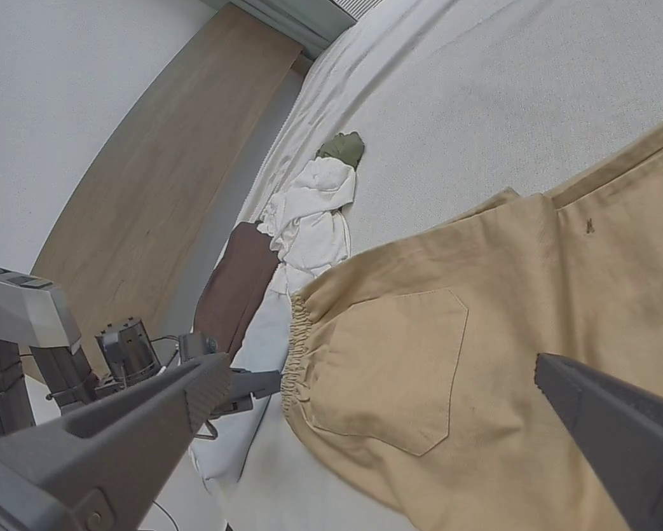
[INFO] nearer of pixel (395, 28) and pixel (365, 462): pixel (365, 462)
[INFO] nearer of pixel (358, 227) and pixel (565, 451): pixel (565, 451)
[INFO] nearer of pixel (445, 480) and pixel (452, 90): pixel (445, 480)
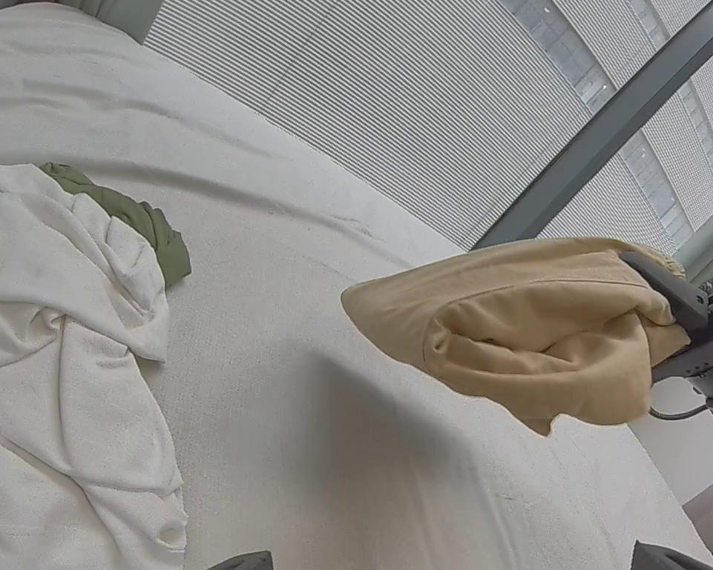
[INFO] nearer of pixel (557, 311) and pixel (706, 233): pixel (557, 311)
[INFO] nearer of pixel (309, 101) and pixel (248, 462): pixel (248, 462)
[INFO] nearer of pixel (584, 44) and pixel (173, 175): pixel (173, 175)
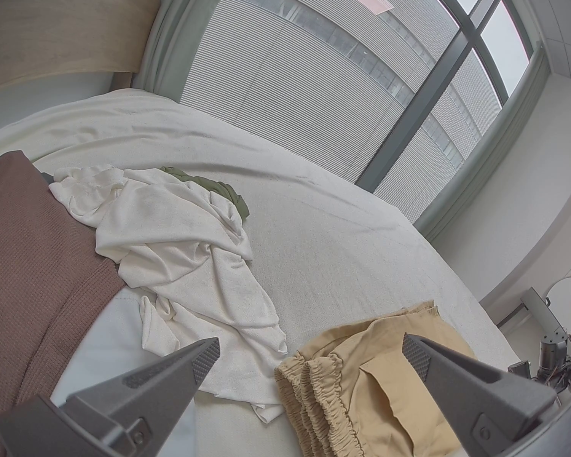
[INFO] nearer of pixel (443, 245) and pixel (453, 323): pixel (453, 323)
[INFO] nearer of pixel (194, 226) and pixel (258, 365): pixel (258, 365)
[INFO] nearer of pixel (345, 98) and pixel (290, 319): pixel (290, 319)
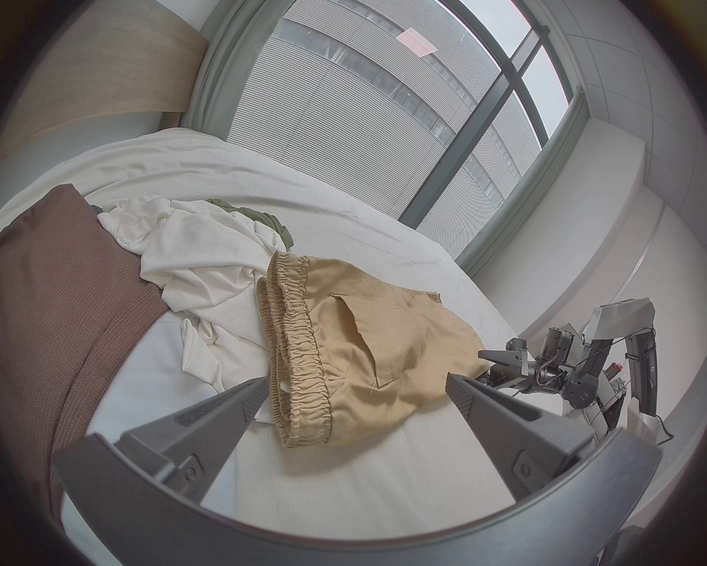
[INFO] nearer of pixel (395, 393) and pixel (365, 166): pixel (395, 393)
